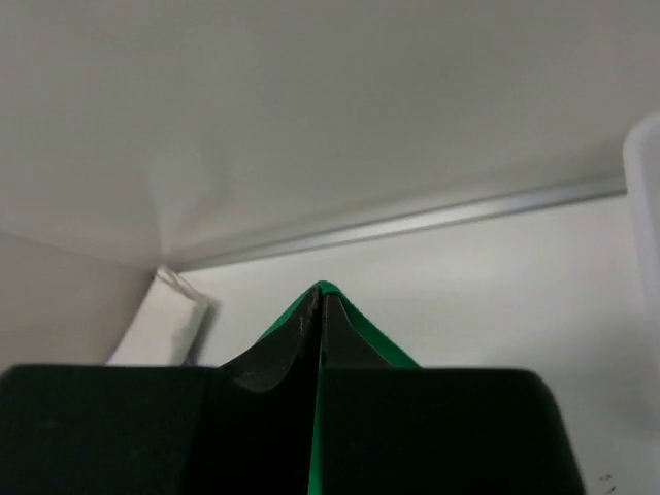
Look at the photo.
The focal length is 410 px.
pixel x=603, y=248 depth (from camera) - 44.6cm
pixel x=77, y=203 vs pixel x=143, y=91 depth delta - 23.1cm
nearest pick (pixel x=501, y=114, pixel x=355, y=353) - pixel x=355, y=353
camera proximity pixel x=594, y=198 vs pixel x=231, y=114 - pixel x=231, y=114
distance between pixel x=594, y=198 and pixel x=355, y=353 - 48.9cm
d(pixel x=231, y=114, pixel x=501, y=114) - 24.4cm
